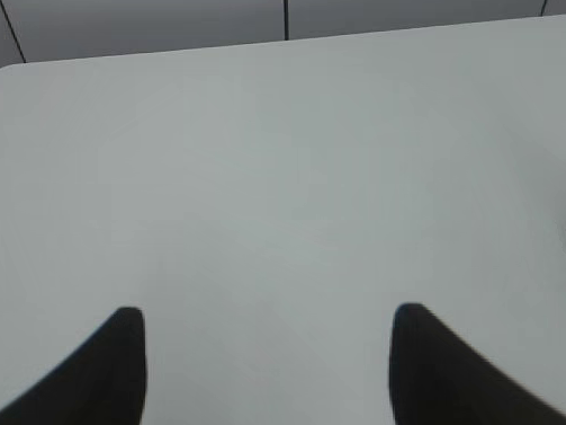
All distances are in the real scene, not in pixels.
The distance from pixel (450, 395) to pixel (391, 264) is 37.7 centimetres.
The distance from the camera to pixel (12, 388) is 38.6 centimetres.
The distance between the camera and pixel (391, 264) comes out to 46.2 centimetres.
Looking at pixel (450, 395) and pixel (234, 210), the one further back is pixel (234, 210).
